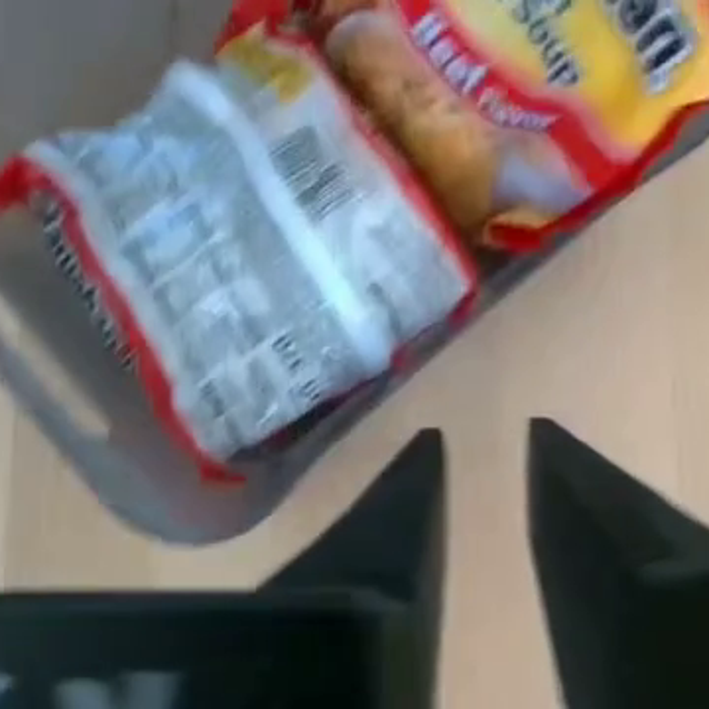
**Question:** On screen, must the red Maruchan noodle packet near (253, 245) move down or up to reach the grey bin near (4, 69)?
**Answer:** up

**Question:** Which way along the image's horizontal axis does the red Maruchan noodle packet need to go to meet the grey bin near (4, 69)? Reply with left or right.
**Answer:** left

